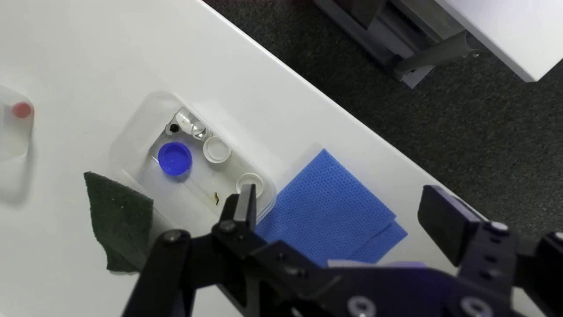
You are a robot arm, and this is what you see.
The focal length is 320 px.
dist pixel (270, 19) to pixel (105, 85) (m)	0.93
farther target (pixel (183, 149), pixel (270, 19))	pixel (270, 19)
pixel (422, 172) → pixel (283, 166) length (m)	0.15
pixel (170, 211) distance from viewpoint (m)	0.42
